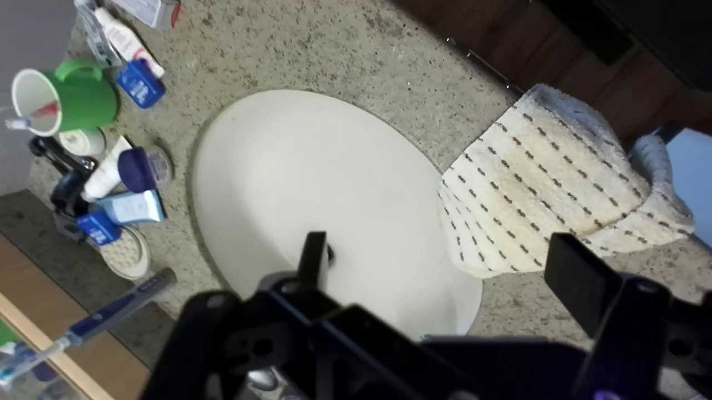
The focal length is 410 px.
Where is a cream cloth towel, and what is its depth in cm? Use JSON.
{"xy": [542, 179], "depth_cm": 39.0}
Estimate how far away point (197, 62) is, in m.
0.486
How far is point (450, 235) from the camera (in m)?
0.457
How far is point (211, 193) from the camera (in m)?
0.573
